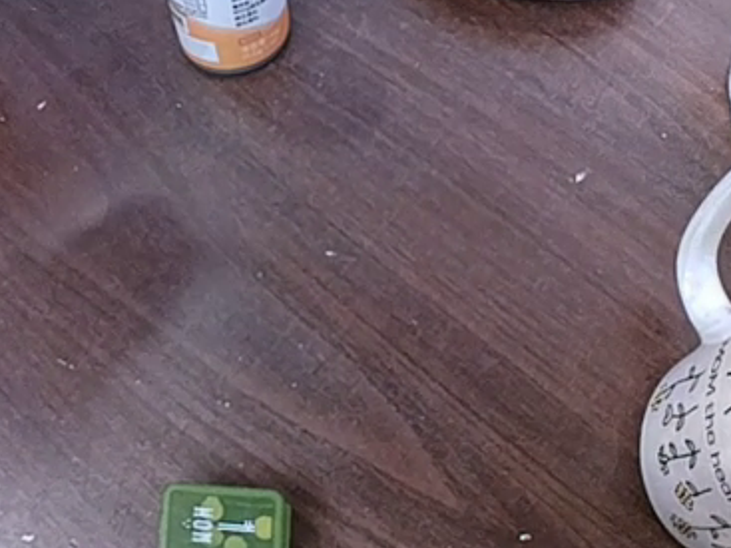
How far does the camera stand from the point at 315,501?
0.229 metres

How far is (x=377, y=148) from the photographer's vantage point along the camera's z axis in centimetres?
28.5

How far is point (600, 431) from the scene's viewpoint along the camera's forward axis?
0.240 meters

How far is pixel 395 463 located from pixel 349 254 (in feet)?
0.272

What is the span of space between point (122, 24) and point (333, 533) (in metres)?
0.258

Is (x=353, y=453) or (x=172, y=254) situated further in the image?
(x=172, y=254)

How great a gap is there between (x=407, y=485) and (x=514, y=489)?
0.039 meters

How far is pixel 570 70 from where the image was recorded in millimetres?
305

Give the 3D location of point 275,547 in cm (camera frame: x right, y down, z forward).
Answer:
(-2.8, 8.6, 20.0)

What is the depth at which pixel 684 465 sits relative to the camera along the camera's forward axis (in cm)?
19.3

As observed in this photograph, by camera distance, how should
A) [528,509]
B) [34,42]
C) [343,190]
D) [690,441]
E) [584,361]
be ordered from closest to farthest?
[690,441] < [528,509] < [584,361] < [343,190] < [34,42]

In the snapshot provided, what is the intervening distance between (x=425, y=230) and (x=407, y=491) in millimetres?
103

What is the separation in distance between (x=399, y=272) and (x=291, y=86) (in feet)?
0.333

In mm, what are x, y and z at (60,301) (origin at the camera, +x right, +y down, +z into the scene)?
(-123, 12, 254)

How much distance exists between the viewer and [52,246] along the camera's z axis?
0.264m

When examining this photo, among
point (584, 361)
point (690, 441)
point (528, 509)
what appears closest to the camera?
point (690, 441)

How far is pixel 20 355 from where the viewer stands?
9.66 inches

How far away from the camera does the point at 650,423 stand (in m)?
0.224

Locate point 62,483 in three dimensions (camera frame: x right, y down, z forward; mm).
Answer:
(-113, 78, 227)

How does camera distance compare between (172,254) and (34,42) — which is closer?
(172,254)

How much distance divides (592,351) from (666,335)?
0.034 m

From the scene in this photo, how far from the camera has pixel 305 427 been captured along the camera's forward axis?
239mm

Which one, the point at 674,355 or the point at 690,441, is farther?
the point at 674,355
